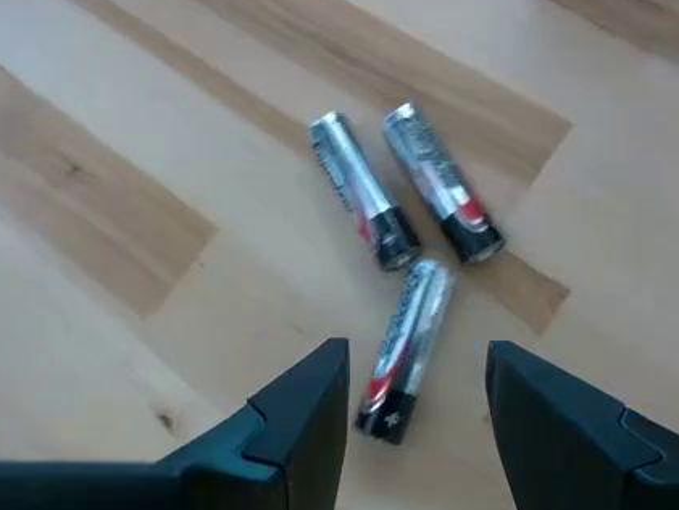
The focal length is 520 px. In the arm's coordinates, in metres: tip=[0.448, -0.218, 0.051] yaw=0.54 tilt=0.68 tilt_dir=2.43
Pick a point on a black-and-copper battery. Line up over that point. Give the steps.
Black-and-copper battery: at (405, 351)
Spot straight below the gripper: (448, 382)
Error right in the image ≈ -0.010 m
Error up in the image ≈ 0.007 m
Image right, in the arm's axes = (cos(yaw), sin(yaw)) = (cos(0.54), sin(0.54)) = (0.858, 0.514)
Image up, in the arm's axes = (-sin(yaw), cos(yaw)) = (-0.514, 0.858)
Move = error right × image right + error up × image up = -0.010 × (0.858, 0.514) + 0.007 × (-0.514, 0.858) = (-0.012, 0.001) m
Target = tip + move = (0.448, -0.218) + (-0.012, 0.001) = (0.436, -0.217) m
Length of the move = √((-0.012)² + 0.001²) = 0.012 m
Lined up before the move (within 0.02 m)? 0.012 < 0.02, so yes
